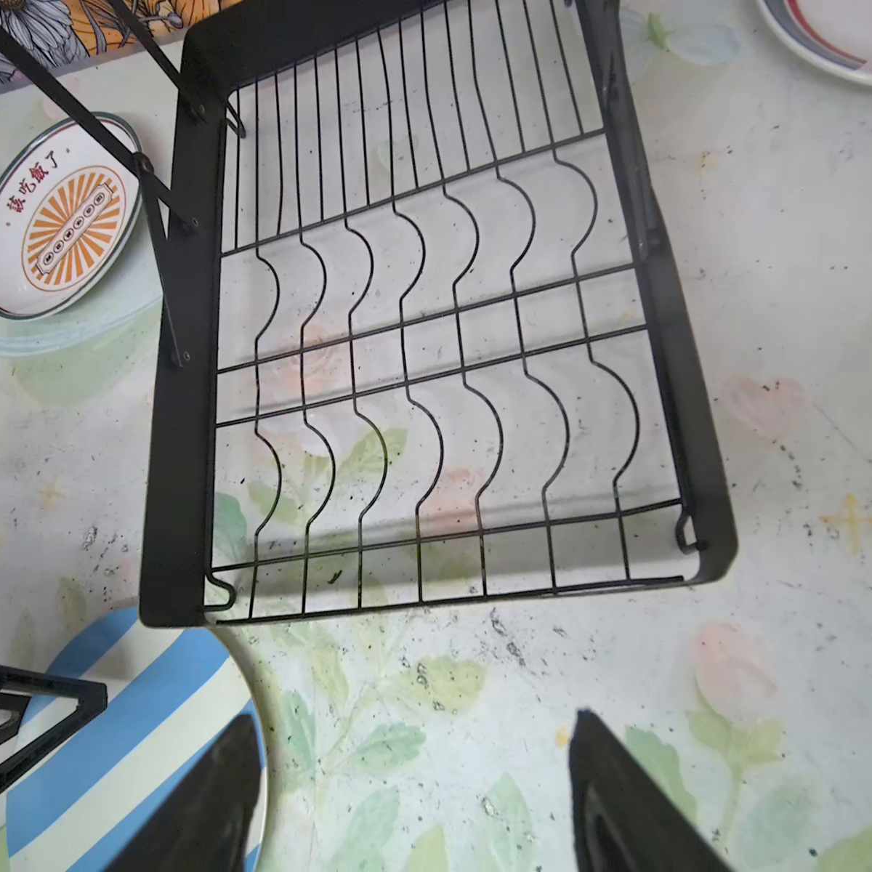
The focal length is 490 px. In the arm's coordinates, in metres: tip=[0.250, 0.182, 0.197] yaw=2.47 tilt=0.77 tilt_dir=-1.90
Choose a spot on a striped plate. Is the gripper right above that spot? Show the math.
Striped plate: at (90, 794)
Where the gripper would land: (514, 644)
Error right in the picture ≈ -0.284 m
Error up in the picture ≈ -0.094 m
Picture right, in the arm's axes = (cos(yaw), sin(yaw)) = (cos(2.47), sin(2.47)) = (-0.783, 0.622)
Picture up, in the arm's axes = (-sin(yaw), cos(yaw)) = (-0.622, -0.783)
Move = error right × picture right + error up × picture up = -0.284 × (-0.783, 0.622) + (-0.094) × (-0.622, -0.783) = (0.281, -0.103) m
Target = tip + move = (0.250, 0.182) + (0.281, -0.103) = (0.531, 0.079) m
Length of the move = √(0.281² + (-0.103)²) = 0.299 m
Lined up (within 0.02 m)? 0.299 ≥ 0.02, so no
